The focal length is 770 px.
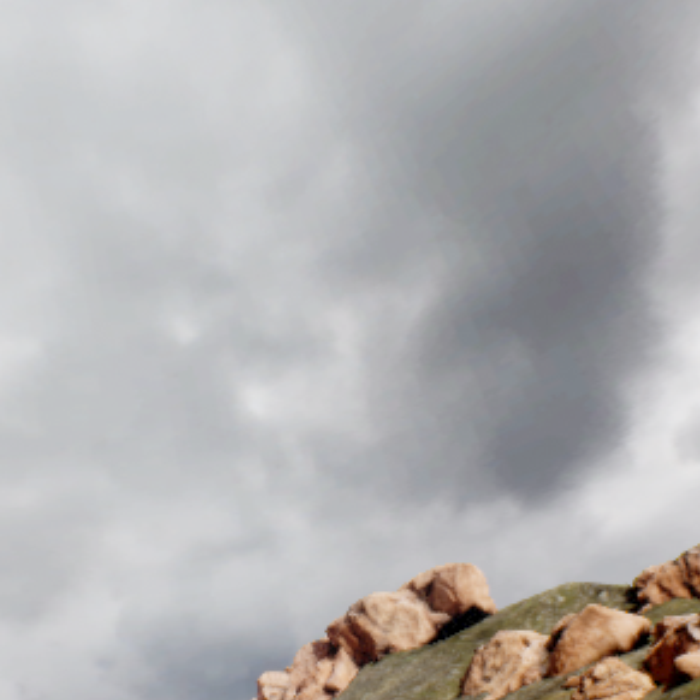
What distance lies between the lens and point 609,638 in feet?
215

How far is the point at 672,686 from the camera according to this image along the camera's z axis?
107 feet

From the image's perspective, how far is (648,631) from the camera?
2701 inches

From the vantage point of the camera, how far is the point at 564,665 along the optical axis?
65345 millimetres

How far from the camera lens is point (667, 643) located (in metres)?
56.1

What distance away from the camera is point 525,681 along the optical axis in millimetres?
69440

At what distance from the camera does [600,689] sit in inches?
2069
